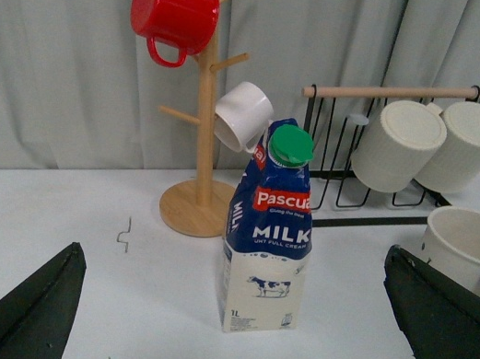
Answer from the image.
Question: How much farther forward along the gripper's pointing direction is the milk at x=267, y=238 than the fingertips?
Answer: Approx. 15.0 cm

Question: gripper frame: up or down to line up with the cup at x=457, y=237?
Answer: Down

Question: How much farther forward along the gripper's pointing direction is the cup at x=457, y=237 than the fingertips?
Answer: Approx. 24.4 cm

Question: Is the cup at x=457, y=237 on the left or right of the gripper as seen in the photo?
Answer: Right

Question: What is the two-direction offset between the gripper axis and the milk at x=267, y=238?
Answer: Right by 5.0 cm, down by 12.6 cm

